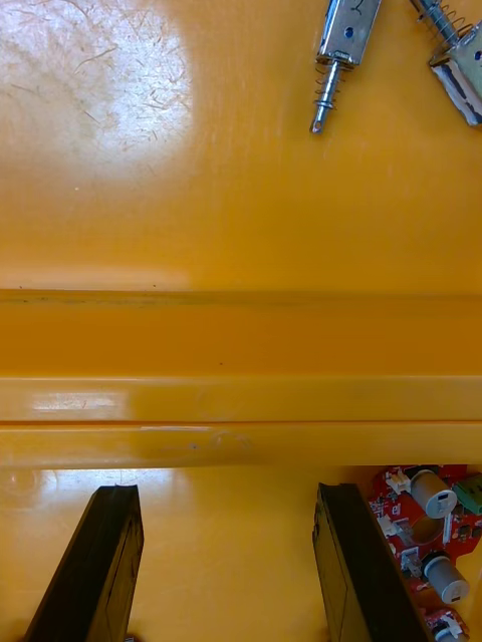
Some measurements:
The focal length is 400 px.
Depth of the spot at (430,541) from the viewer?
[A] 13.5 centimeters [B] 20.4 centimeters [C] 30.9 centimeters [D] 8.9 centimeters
B
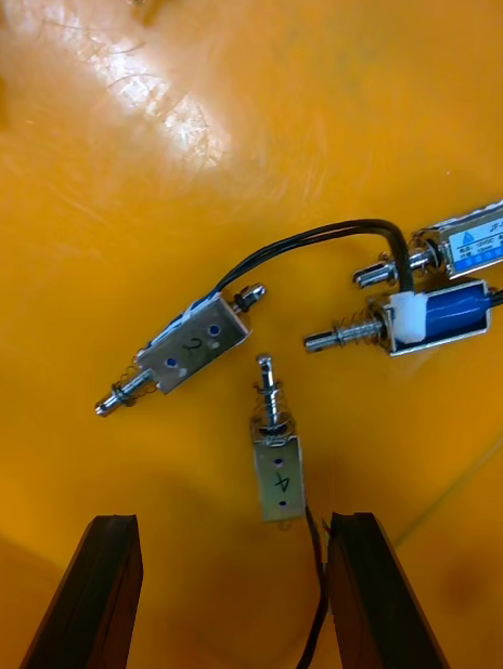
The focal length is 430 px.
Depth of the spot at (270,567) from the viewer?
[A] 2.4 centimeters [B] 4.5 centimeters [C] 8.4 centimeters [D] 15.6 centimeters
D
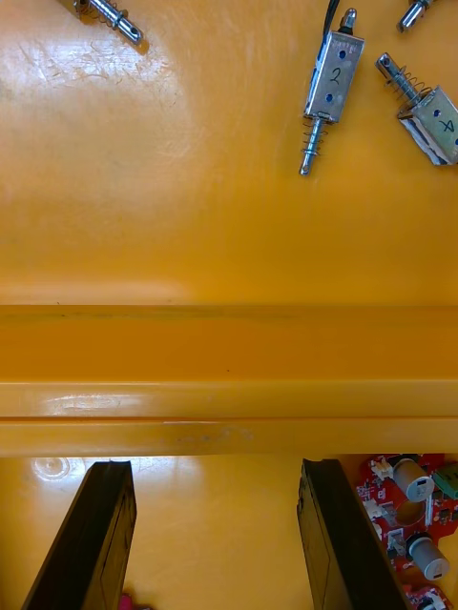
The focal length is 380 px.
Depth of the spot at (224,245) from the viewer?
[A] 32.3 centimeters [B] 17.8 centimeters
B
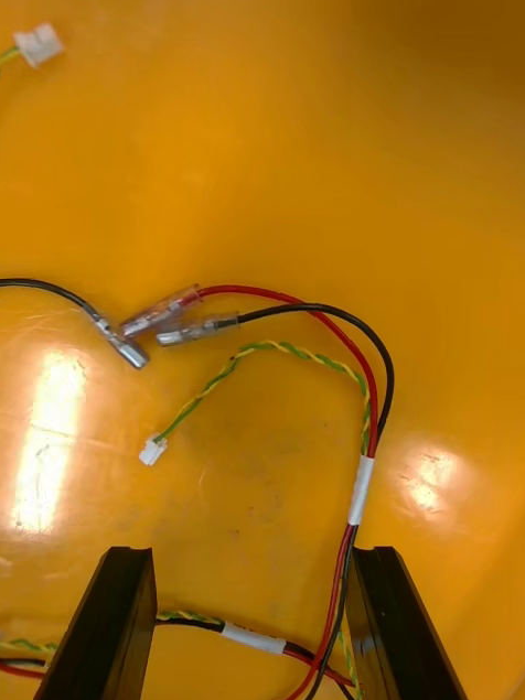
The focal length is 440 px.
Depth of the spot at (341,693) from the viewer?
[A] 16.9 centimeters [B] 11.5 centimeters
A
